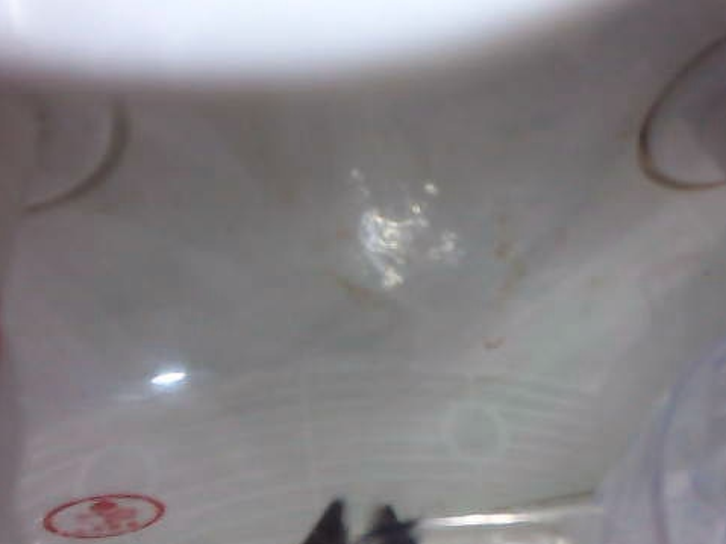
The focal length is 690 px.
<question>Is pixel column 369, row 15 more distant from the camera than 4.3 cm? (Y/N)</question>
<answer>Y</answer>
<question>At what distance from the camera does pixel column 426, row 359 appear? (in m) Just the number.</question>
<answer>0.138</answer>
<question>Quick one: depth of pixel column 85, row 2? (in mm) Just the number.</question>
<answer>70</answer>
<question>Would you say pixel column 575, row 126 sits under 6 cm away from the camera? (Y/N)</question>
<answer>N</answer>
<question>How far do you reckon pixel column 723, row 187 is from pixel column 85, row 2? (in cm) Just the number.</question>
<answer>9.9</answer>
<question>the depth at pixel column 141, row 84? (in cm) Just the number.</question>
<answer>7.8</answer>
